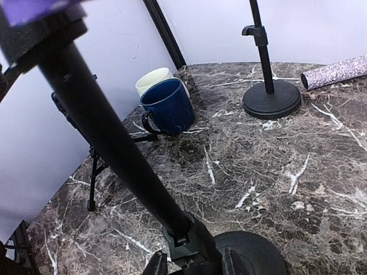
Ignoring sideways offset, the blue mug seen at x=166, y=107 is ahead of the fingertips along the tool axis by 12.2 in.
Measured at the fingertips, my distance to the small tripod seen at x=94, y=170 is 13.7 in.
